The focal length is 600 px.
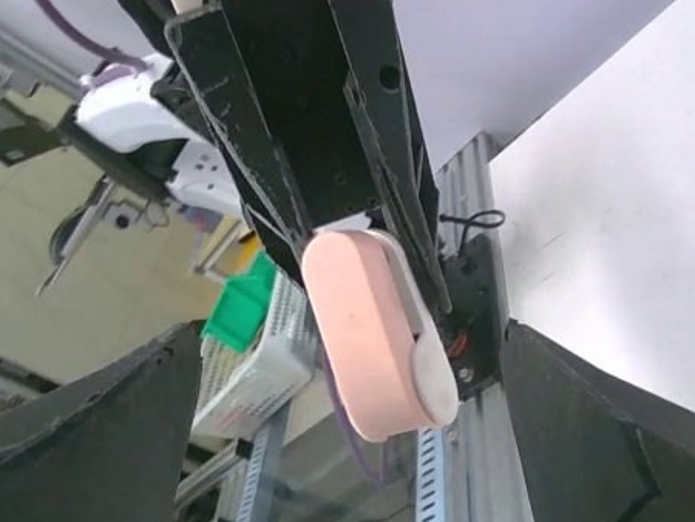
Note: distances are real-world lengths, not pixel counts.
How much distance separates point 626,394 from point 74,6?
0.82 meters

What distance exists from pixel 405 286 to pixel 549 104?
2.237 ft

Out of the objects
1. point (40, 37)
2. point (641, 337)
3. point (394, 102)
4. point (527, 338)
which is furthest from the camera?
point (40, 37)

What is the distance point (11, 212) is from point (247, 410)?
2.12 metres

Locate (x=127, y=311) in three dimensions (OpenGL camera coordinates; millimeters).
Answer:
(-985, -225, -2703)

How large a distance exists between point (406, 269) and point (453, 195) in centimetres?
61.9

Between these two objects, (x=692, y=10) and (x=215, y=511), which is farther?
(x=215, y=511)

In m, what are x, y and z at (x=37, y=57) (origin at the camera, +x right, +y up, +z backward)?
(-0.404, 0.265, -0.785)

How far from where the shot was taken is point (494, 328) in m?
0.56

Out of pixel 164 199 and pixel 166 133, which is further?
pixel 164 199

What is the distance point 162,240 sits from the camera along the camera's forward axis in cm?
298.1

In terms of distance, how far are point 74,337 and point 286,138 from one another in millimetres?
2547

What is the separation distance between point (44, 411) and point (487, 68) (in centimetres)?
76.0

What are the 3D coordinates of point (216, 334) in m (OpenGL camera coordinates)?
(-0.219, -0.123, -1.012)

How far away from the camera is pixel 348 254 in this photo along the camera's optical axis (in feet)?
0.58

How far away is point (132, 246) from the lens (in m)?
2.85

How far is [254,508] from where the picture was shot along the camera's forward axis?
792mm

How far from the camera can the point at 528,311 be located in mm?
543

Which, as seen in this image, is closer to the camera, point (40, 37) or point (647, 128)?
point (647, 128)

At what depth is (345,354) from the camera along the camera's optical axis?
0.18m

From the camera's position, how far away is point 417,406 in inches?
6.73

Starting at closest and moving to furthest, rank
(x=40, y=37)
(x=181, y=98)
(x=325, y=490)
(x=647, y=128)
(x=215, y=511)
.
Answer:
(x=181, y=98)
(x=647, y=128)
(x=325, y=490)
(x=40, y=37)
(x=215, y=511)

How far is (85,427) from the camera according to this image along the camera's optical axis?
3.41 inches
